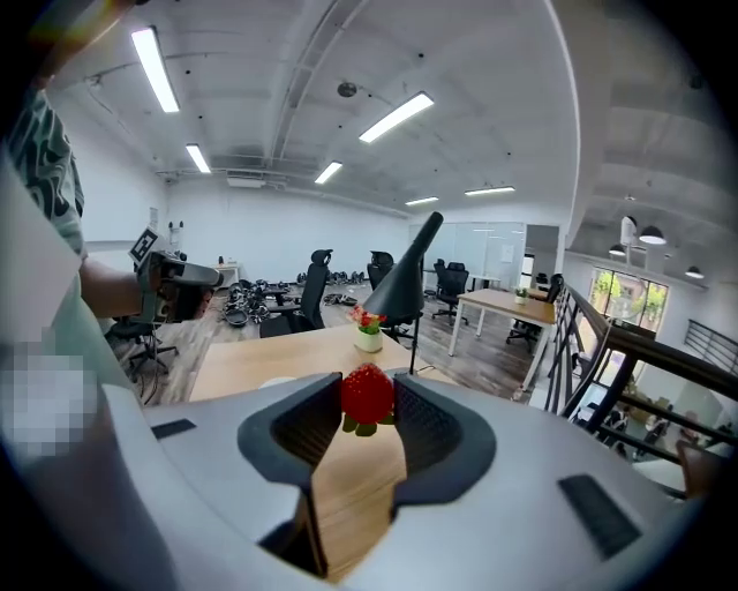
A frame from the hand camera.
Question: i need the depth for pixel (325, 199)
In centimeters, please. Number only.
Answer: 518.6

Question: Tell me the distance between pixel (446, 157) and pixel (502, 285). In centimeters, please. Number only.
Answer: 375.4

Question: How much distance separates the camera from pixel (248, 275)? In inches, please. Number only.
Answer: 172.5

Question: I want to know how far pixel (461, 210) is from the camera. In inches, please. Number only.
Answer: 196.7

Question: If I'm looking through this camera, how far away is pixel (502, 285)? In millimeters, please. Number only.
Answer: 4216

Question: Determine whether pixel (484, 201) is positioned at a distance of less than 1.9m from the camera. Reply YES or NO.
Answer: NO

